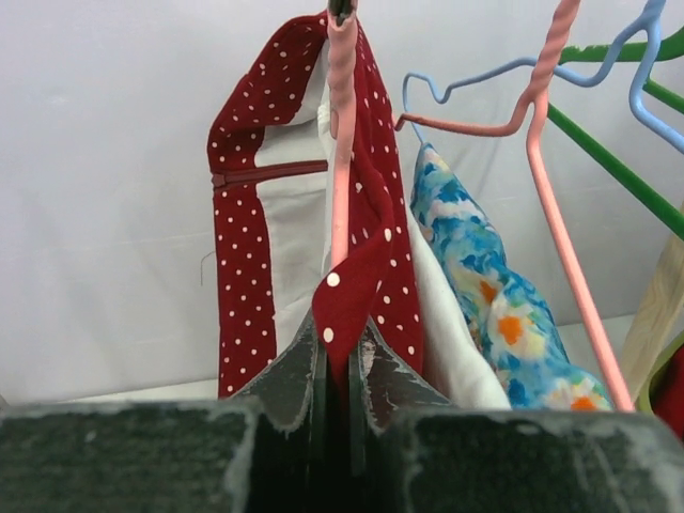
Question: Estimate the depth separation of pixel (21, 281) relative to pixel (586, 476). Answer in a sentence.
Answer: My estimate is 47.9 cm.

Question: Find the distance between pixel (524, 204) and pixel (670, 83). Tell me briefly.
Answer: Somewhere around 19.8 cm.

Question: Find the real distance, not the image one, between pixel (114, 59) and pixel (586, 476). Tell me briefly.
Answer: Around 46.6 cm, point to point.

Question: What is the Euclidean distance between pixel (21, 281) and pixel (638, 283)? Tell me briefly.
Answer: Looks like 81.6 cm.

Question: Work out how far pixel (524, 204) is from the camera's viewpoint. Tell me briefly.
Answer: Somewhere near 56.6 cm.

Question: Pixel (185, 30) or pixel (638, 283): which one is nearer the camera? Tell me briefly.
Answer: Closer: pixel (185, 30)

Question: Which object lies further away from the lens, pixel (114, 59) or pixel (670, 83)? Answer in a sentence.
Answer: Pixel (670, 83) is farther.

